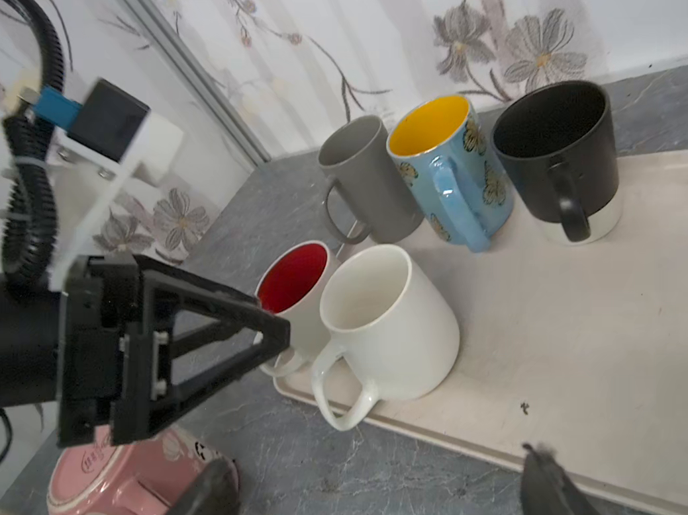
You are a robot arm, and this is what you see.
- To blur out the black mug at pixel [554, 132] for privacy, which half of the image should I blur, right or left?
- right
- If the robot finishes with the black mug at pixel [554, 132] and moves on to the pink cartoon mug at pixel [113, 484], is its sideways motion in the image to the left or right?
- left
- Answer false or true: the pink cartoon mug at pixel [113, 484] is to the right of the handle at pixel [334, 350].
- false
- Which half of the photo could you skip when looking for the part of the tray at pixel [612, 361], right or left?
- left
